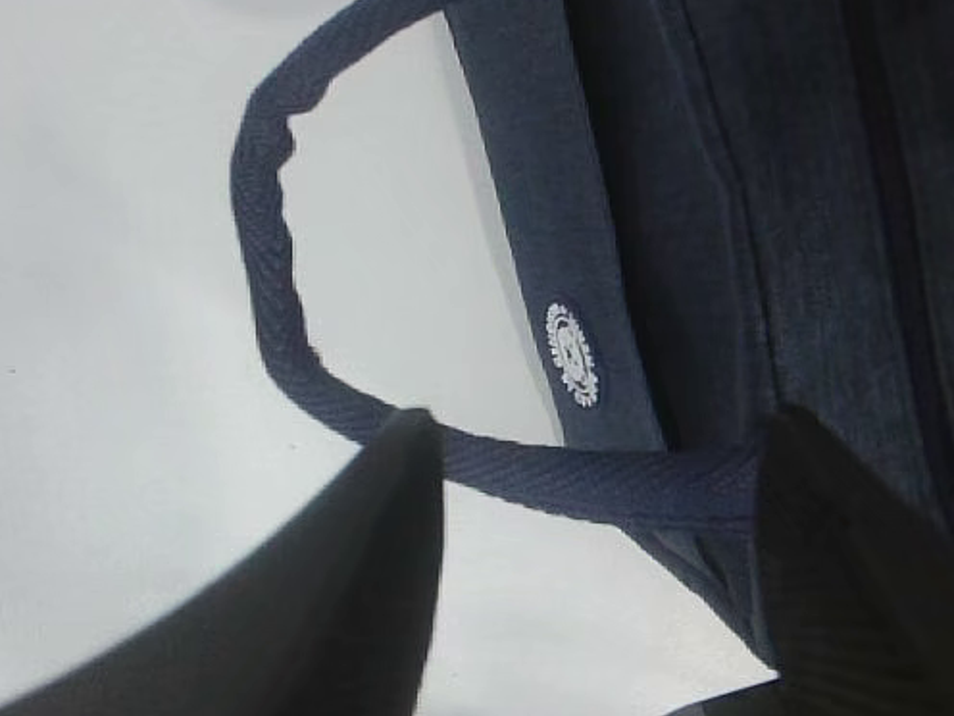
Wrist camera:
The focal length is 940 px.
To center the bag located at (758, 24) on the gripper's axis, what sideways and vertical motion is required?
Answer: That's 2.6 cm right and 5.0 cm up.
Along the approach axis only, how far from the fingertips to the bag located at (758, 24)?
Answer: Roughly 6.2 cm.
